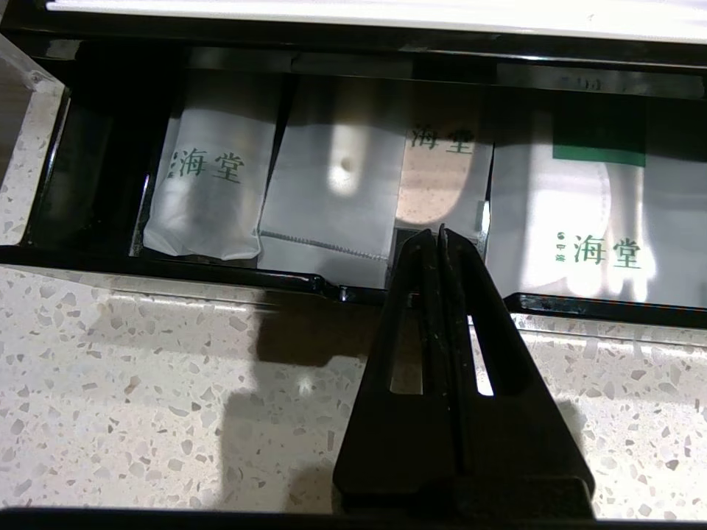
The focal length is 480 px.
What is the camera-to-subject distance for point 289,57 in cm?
11.9

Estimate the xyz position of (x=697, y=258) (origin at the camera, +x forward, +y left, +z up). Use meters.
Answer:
(0.127, -0.098, 0.002)

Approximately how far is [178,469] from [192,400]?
0.072 feet

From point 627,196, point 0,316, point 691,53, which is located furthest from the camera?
point 0,316

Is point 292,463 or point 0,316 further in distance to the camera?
point 0,316

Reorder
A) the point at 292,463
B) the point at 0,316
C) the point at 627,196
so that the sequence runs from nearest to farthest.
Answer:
the point at 627,196, the point at 292,463, the point at 0,316

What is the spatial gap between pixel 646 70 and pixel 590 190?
4.1cm

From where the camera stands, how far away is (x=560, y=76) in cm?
11.0

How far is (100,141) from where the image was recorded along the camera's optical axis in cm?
15.6

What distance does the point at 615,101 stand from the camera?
14.1cm

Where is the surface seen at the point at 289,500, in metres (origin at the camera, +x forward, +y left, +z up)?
(0.155, 0.020, -0.076)

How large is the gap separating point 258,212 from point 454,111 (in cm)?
7.0

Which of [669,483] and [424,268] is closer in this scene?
[424,268]

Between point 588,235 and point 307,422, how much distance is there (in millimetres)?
106

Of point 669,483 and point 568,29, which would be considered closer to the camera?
point 568,29

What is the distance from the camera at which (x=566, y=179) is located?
140mm

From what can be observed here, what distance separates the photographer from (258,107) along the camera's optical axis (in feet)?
0.519

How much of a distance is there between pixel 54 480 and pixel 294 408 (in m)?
0.083

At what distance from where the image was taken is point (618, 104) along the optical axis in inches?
5.52

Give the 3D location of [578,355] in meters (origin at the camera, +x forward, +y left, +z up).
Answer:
(0.153, -0.075, -0.030)

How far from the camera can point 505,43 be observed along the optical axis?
10.9 centimetres

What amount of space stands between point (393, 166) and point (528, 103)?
0.154 feet

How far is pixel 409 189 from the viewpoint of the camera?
150mm
